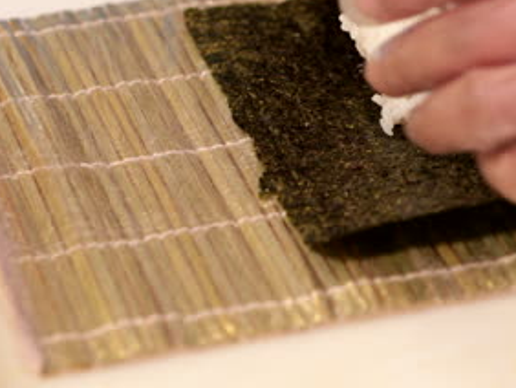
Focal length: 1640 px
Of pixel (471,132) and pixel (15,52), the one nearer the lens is pixel (471,132).
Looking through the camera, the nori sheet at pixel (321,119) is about five hundred forty-one millimetres away.
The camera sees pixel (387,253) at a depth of five hundred eleven millimetres.
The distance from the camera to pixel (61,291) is four hundred eighty-four millimetres.
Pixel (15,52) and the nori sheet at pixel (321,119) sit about one hundred nine millimetres from each other.
